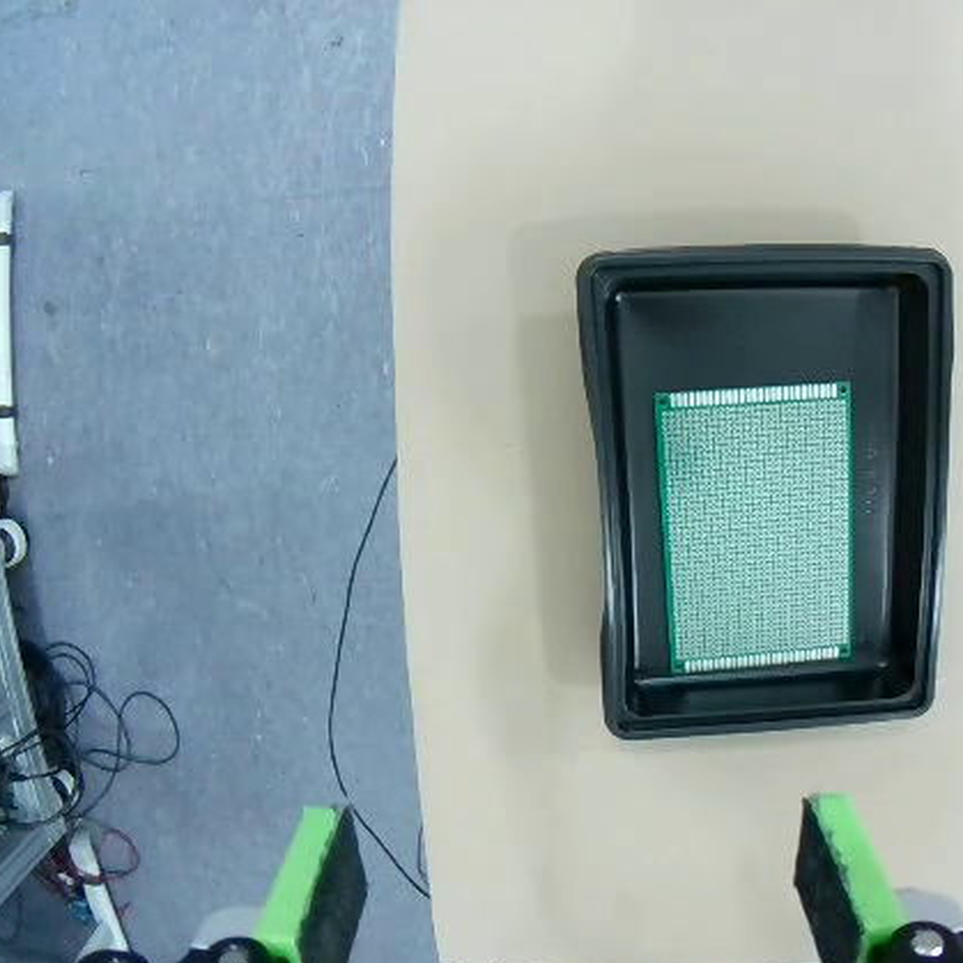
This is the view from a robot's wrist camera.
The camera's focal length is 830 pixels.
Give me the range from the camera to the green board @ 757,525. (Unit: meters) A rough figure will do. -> 0.33 meters
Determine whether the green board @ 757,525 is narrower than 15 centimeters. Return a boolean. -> true
